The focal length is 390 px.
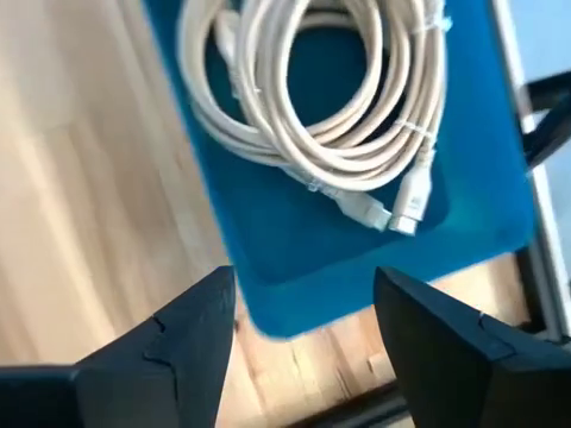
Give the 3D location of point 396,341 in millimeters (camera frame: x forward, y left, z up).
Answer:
(91, -26, -30)

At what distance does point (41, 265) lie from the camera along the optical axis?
0.811 feet

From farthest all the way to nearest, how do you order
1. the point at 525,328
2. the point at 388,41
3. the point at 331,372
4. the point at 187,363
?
the point at 525,328, the point at 331,372, the point at 388,41, the point at 187,363

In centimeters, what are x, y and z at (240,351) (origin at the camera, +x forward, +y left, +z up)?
(28.2, 3.3, -10.1)

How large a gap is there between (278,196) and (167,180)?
3.06 inches

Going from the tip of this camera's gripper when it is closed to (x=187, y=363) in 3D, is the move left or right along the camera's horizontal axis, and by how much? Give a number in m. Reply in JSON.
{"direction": "left", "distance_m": 0.024}

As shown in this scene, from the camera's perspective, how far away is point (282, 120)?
0.20m

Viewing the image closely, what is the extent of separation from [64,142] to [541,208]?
1.149ft

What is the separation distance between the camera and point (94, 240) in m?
0.25

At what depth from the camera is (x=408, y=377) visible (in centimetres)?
8.6

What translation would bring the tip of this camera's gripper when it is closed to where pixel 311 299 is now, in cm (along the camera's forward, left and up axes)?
(14.3, -0.9, -3.7)

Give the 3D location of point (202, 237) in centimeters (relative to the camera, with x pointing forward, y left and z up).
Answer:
(26.8, 5.8, -1.6)

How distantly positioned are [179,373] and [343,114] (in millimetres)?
193

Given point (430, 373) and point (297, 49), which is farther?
point (297, 49)

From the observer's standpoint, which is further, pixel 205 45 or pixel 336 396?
pixel 336 396

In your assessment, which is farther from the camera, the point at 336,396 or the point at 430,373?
the point at 336,396

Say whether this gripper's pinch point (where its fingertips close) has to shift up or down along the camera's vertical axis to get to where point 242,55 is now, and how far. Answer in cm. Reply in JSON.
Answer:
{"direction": "up", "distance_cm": 10.3}

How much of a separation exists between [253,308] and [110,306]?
0.355ft

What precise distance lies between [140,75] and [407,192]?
0.614ft

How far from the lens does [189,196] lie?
10.37 inches

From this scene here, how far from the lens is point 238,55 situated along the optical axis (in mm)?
204

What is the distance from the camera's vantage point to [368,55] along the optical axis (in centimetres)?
23.3

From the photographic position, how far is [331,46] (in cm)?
26.7

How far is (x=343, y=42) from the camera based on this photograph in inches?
10.57

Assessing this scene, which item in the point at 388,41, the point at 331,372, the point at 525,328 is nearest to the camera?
the point at 388,41

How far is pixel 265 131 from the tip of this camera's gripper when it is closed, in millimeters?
117

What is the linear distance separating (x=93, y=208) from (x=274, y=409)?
198 millimetres
